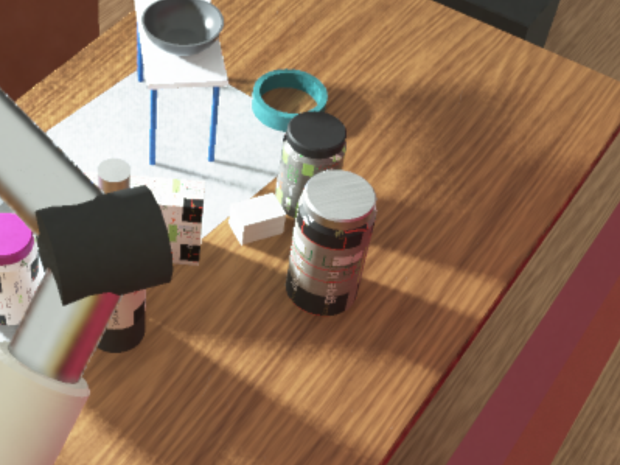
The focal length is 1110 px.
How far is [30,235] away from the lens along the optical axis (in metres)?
1.056

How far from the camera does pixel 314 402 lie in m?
1.103

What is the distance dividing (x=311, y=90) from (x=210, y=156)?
17.9 cm

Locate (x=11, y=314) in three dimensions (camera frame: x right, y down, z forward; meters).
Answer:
(-0.300, 0.083, 1.097)

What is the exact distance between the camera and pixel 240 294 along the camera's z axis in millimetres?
1182

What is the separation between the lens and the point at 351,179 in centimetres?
110.4

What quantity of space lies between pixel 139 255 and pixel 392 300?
670mm

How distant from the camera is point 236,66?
4.706 feet

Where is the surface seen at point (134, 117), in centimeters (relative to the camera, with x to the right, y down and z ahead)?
(-21.4, -14.1, 134.7)

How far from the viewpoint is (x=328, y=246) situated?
1.089 m

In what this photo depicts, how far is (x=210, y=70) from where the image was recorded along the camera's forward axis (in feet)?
3.972

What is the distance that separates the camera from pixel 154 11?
123.3cm

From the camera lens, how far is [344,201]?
108.3 centimetres

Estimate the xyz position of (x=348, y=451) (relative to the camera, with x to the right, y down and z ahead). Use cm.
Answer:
(3.7, 20.9, 107.0)
